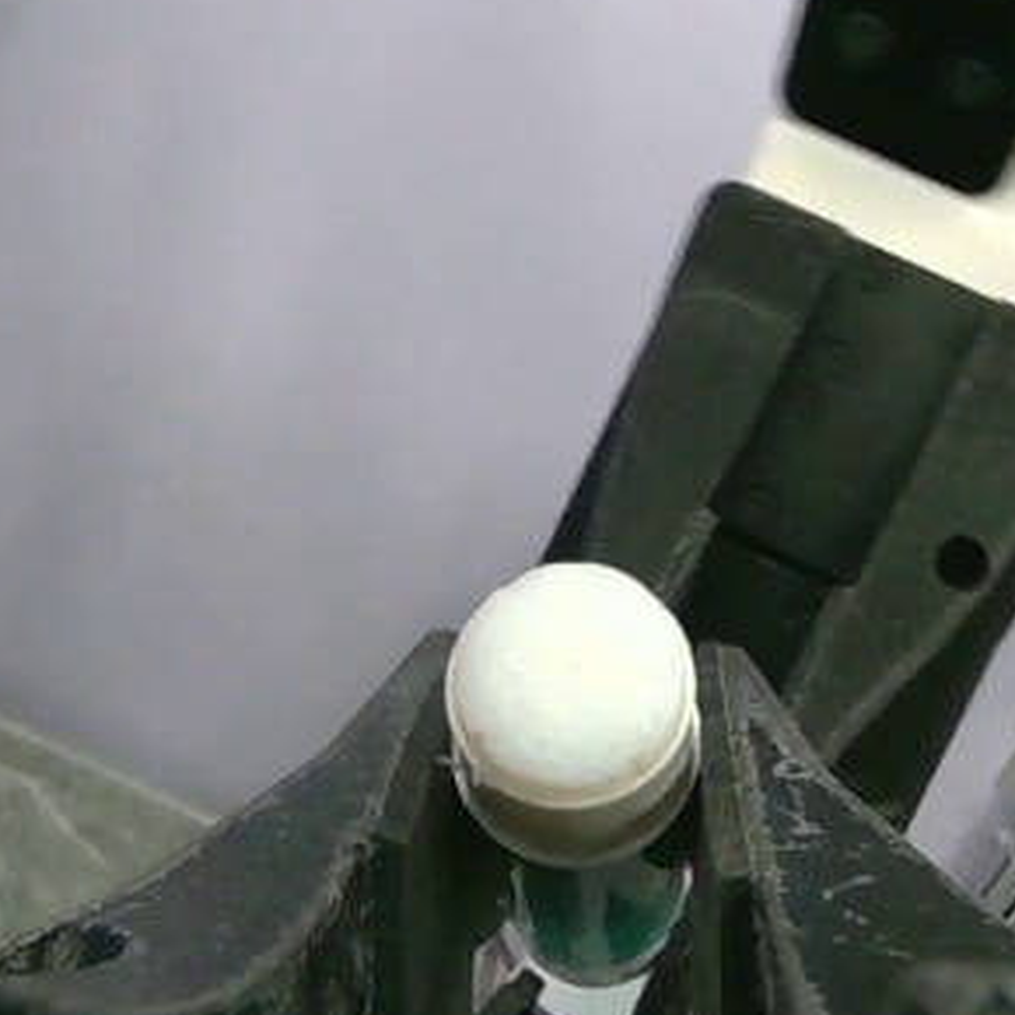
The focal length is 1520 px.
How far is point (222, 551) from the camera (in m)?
0.853
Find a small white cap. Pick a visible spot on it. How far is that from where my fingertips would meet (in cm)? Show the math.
Where the fingertips would meet: pixel (599, 667), depth: about 14.9 cm
Small white cap: pixel (575, 656), depth: about 10.9 cm
Ahead = object depth - fingertip depth = 10.9 - 14.9 = -4.0 cm
Right of the fingertips: about 0.0 cm
Down from the fingertips: about -0.5 cm
Straight-line distance = sqrt(ahead^2 + right^2 + down^2) = sqrt((-4.0)^2 + 0.0^2 + (-0.5)^2) = 4.0 cm
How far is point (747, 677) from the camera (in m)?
0.128
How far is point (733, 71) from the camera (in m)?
0.781
